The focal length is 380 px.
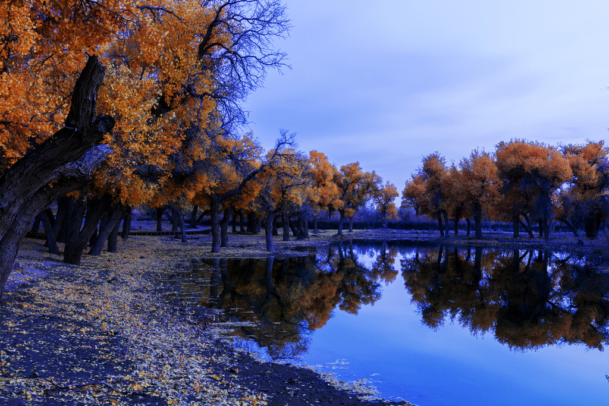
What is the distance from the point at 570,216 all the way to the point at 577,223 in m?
14.4

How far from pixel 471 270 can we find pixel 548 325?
553 inches

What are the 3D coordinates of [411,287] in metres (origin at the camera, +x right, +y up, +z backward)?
(6.20, -4.88, -22.08)

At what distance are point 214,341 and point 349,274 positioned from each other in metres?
16.6

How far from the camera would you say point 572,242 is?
47.4 meters

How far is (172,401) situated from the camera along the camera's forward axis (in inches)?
237

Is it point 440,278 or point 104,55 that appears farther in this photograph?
point 440,278

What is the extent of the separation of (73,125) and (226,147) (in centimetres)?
1929

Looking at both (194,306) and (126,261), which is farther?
(126,261)

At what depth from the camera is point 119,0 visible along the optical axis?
9078mm

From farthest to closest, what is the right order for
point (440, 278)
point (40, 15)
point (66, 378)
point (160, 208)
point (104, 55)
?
point (160, 208) → point (440, 278) → point (104, 55) → point (40, 15) → point (66, 378)

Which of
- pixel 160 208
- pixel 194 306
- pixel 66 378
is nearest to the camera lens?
pixel 66 378

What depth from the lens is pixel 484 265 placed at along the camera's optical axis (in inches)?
1209

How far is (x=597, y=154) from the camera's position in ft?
161

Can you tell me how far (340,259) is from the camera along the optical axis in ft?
113

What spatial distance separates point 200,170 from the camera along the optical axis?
2394 cm

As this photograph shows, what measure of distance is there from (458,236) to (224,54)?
59847 millimetres

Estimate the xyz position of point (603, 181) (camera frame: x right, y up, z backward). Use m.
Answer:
(36.56, 2.61, -46.66)

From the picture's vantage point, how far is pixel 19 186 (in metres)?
7.73

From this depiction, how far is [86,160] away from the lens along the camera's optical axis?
29.3 ft

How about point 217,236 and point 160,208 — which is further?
point 160,208

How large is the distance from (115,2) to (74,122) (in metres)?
3.38

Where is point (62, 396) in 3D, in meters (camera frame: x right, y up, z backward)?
(-3.49, -2.79, -5.52)
